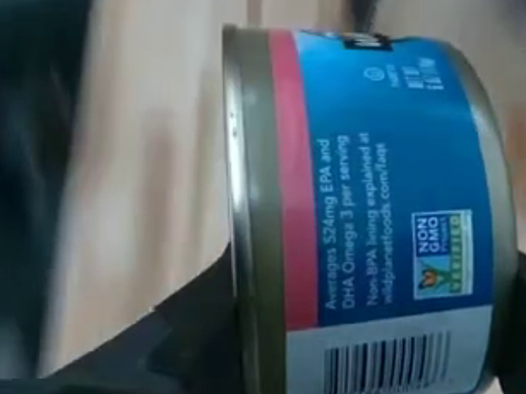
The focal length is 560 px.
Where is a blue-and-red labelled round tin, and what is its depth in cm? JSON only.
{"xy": [376, 252], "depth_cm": 8.0}
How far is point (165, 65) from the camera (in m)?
0.423
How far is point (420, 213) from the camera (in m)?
0.081
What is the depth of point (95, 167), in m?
0.412
